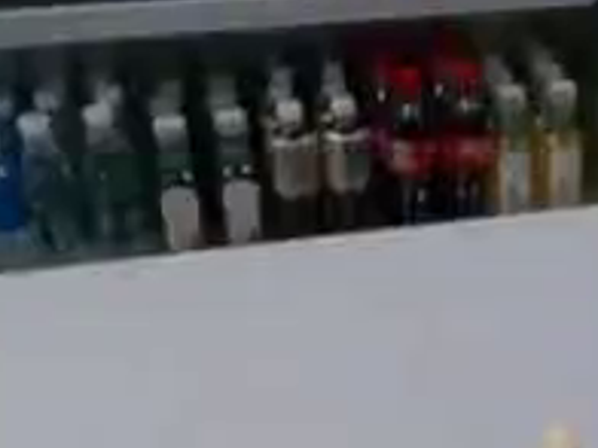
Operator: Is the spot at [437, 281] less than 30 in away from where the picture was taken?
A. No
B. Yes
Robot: B
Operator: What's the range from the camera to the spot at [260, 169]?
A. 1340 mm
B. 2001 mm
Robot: A
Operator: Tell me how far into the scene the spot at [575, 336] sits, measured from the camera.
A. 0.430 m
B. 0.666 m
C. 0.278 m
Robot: A
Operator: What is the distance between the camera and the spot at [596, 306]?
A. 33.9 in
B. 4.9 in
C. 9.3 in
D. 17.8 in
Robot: D
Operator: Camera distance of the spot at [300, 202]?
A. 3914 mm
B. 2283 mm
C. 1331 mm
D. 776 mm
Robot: C
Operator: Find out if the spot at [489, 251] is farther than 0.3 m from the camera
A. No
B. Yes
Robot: B
